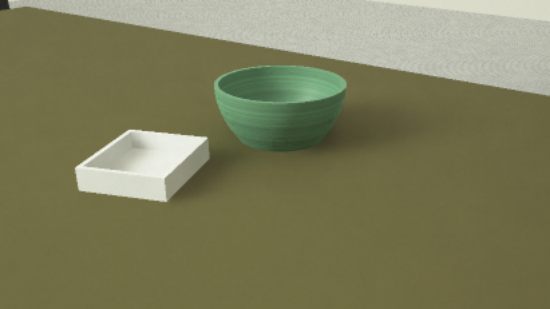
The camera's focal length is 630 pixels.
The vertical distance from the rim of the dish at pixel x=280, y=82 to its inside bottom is 4.3 centimetres.
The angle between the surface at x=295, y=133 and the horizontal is 65°.
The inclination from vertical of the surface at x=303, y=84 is 14°.
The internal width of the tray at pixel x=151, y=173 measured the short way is 6.2 centimetres.
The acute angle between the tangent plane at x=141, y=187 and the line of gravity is 0°.
